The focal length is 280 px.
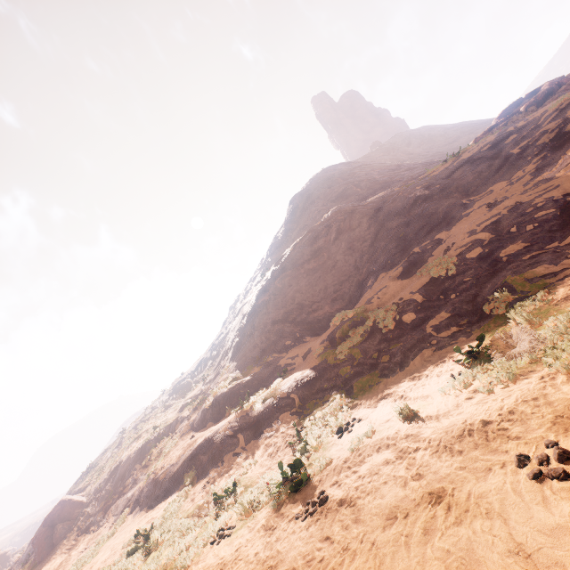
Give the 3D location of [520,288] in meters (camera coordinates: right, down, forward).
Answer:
(6.22, 0.08, 7.52)

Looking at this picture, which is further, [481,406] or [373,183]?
[373,183]

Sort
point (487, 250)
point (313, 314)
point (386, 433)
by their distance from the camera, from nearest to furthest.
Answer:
point (386, 433) → point (487, 250) → point (313, 314)

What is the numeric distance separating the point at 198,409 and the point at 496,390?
19.6 meters

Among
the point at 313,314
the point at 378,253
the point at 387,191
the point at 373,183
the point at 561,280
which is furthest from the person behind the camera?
the point at 373,183

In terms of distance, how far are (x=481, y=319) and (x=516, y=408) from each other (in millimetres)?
4062

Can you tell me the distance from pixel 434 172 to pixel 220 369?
68.4 feet

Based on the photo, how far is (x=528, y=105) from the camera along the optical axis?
69.5 ft

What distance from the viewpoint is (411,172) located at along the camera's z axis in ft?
93.2

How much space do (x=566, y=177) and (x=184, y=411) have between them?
2551cm

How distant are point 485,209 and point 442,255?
2.57 m

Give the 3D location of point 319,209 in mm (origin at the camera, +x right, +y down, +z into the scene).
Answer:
(4015, -8813, 33375)

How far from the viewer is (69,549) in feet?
59.8

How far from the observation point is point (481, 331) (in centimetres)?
755

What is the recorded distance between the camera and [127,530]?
43.9ft

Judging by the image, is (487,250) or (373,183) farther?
(373,183)

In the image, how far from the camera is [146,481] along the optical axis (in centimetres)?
1645

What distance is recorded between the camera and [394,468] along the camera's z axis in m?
4.97

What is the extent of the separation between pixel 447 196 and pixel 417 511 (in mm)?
14912

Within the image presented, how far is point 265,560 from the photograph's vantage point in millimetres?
4930

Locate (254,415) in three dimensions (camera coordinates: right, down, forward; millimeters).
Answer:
(-1341, 5694, 12438)

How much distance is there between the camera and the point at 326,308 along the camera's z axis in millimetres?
18641

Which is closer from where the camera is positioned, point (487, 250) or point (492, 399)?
point (492, 399)
